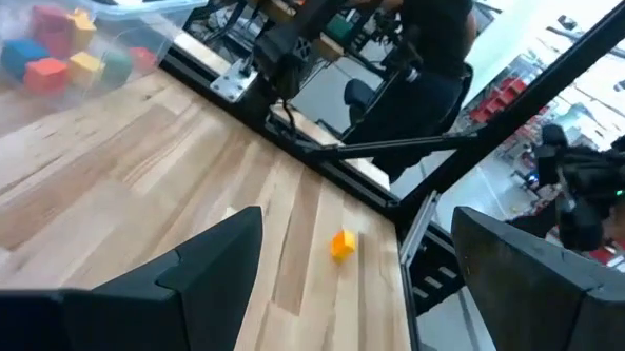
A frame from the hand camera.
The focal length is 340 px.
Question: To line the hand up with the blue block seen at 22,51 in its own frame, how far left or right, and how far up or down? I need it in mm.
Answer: left by 329; up by 46

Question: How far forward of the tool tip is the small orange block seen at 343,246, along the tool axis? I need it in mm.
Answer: 336

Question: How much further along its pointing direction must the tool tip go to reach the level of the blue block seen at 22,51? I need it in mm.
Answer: 271

